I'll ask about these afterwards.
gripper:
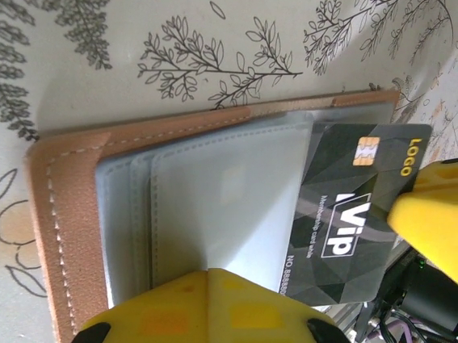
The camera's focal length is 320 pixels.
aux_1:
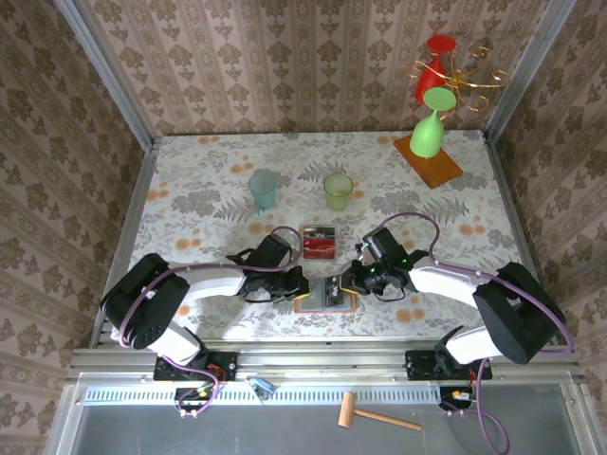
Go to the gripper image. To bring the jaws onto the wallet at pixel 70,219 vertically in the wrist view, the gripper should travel 3.4 centimetres up.
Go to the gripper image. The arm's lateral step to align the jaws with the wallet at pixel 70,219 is 2.9 centimetres to the left.
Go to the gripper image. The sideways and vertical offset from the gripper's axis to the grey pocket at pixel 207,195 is 0.0 centimetres to the left and 2.9 centimetres up.
